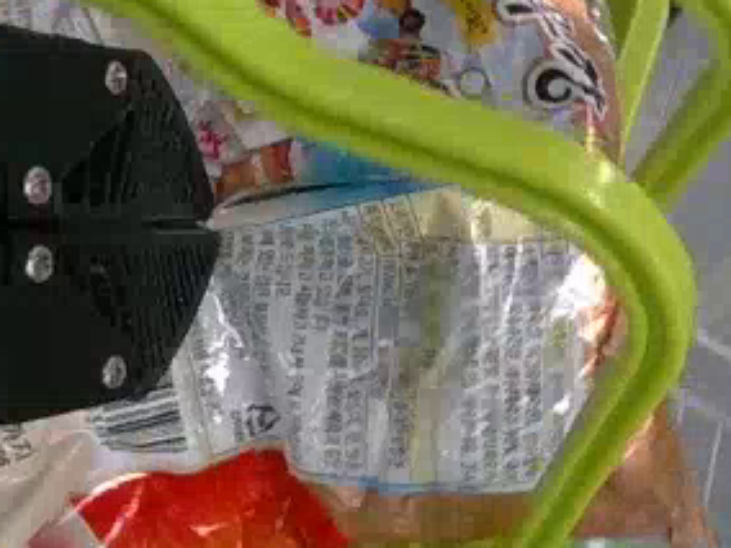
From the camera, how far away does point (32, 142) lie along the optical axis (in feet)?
0.446

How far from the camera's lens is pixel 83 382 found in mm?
147

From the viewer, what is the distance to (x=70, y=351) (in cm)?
14.5

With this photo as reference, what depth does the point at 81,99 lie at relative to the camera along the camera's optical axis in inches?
5.60

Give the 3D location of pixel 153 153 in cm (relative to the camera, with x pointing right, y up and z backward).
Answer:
(-3.1, 1.8, -15.9)

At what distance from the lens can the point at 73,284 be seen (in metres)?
0.144

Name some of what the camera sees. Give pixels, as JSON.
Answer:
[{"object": "silvery bag", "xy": [415, 338]}]

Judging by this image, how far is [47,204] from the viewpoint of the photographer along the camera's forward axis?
13.8 cm

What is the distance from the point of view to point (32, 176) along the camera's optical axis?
13.6cm

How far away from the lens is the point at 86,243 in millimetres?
145
